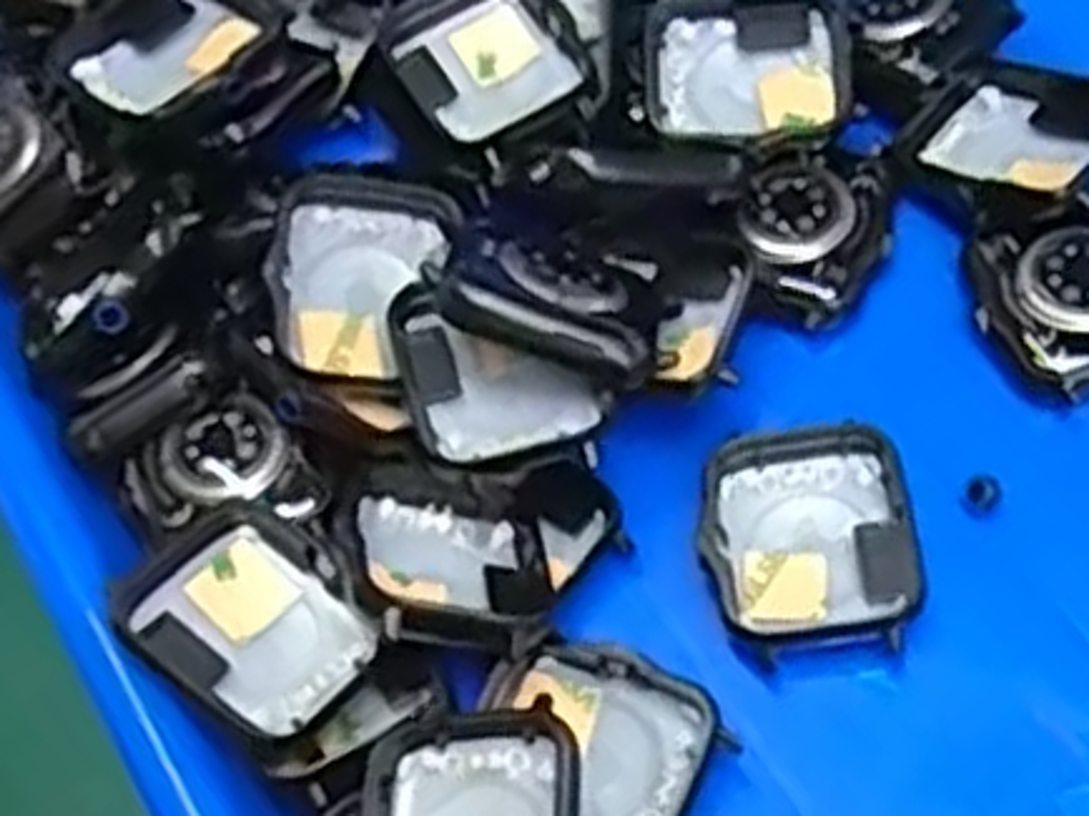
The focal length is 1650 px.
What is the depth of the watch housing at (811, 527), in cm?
30.9
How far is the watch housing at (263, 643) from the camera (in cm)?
29.2
